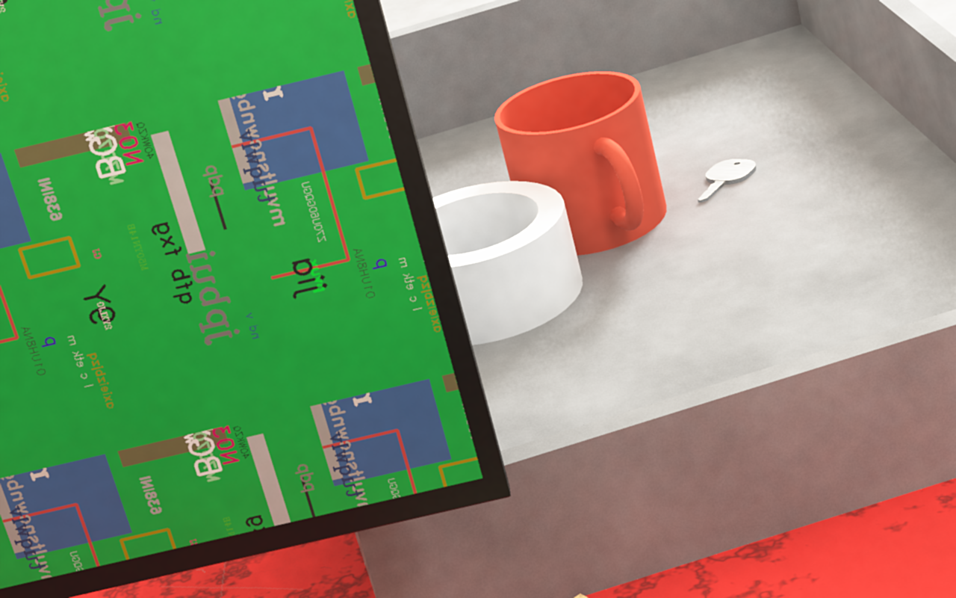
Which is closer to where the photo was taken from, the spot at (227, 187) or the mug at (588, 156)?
The spot at (227, 187)
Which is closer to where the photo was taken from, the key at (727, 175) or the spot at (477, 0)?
The key at (727, 175)
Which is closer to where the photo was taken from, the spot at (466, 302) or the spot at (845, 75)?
The spot at (466, 302)
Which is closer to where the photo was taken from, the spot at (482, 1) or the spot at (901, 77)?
The spot at (901, 77)
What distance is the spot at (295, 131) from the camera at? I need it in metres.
~0.92 m
